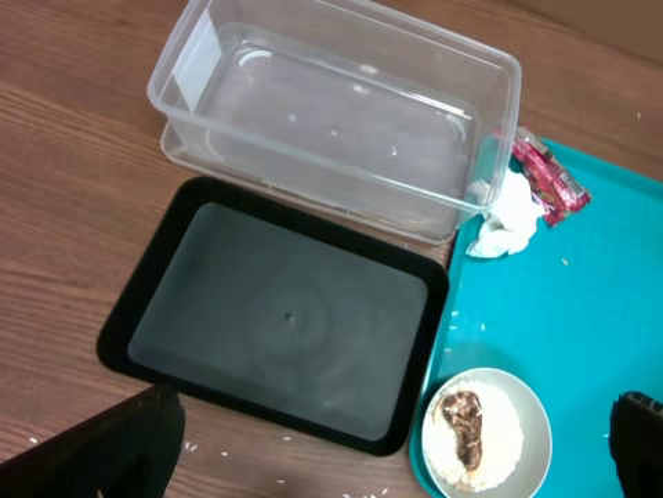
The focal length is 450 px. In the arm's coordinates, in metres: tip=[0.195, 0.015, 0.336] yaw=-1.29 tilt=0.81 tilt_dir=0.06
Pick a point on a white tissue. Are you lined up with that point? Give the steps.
White tissue: pixel (506, 233)
Spot straight below the gripper: (312, 402)
Gap right in the image ~ 0.188 m
Gap up in the image ~ 0.172 m
Image right, in the arm's axes = (cos(yaw), sin(yaw)) = (cos(-1.29), sin(-1.29)) = (0.277, -0.961)
Image up, in the arm's axes = (-sin(yaw), cos(yaw)) = (0.961, 0.277)
Move = gap right * image right + gap up * image up = 0.188 * (0.277, -0.961) + 0.172 * (0.961, 0.277) = (0.217, -0.133) m
Goal = tip + move = (0.195, 0.015) + (0.217, -0.133) = (0.412, -0.118) m
Distance to move = sqrt(0.217**2 + (-0.133)**2) = 0.255 m
Lined up (within 0.02 m)? 0.255 >= 0.02, so no
